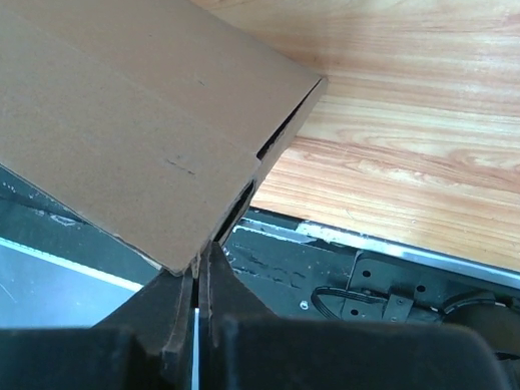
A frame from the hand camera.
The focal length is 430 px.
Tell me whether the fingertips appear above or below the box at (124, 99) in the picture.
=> Below
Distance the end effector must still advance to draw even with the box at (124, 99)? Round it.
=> 0.05 m
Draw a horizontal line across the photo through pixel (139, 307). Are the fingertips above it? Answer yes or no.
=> Yes
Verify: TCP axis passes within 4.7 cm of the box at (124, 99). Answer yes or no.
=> Yes
